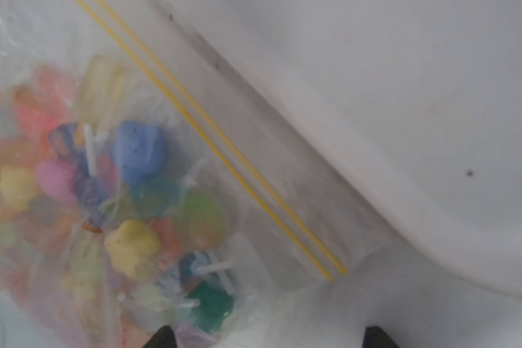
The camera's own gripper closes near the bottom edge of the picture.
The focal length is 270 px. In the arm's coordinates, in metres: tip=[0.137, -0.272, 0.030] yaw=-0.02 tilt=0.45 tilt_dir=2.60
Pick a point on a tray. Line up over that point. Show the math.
Tray: at (475, 100)
Going straight down, the gripper lands at: (288, 314)
Gap right in the image ≈ 0.049 m
Gap up in the image ≈ 0.076 m
Image right, in the arm's axes = (cos(yaw), sin(yaw)) = (cos(-0.02), sin(-0.02)) = (1.000, -0.020)
Image up, in the arm's axes = (-sin(yaw), cos(yaw)) = (0.020, 1.000)
Move = gap right × image right + gap up × image up = 0.049 × (1.000, -0.020) + 0.076 × (0.020, 1.000) = (0.051, 0.075) m
Target = tip + move = (0.137, -0.272) + (0.051, 0.075) = (0.188, -0.197) m
Length of the move = √(0.051² + 0.075²) = 0.091 m
Lined up to begin with (within 0.02 m)? 0.091 ≥ 0.02, so no
